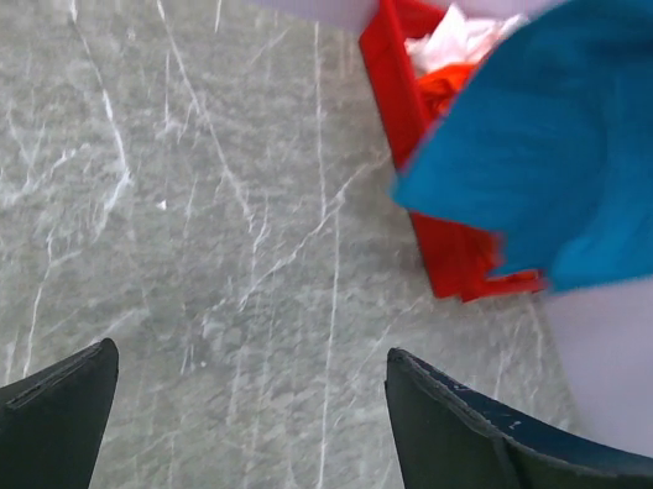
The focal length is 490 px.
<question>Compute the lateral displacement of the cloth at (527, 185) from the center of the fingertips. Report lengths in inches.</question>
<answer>right by 8.4 inches</answer>
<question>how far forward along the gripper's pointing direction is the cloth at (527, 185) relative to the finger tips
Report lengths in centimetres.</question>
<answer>24.2 centimetres</answer>
